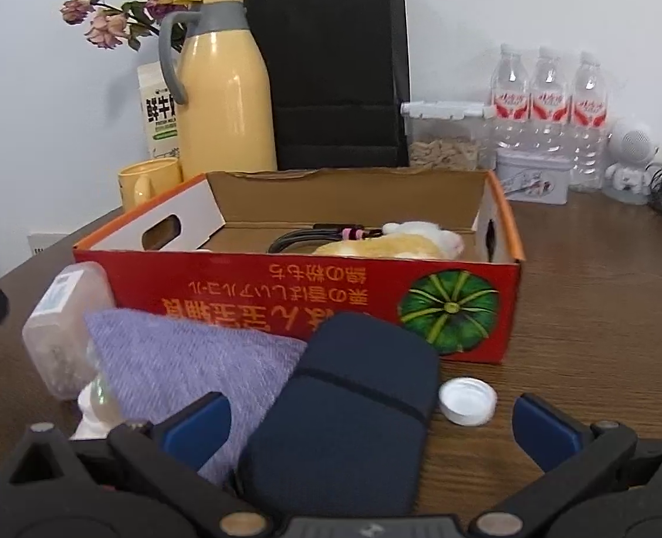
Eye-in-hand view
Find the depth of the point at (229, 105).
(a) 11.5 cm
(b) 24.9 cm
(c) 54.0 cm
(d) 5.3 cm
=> c
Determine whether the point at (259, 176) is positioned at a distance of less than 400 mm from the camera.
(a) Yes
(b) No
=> b
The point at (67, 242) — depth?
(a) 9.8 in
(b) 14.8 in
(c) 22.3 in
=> c
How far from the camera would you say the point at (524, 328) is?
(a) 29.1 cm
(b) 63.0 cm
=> a
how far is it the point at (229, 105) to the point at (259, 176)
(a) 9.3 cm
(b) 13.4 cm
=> b
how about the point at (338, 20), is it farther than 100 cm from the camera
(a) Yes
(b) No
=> b
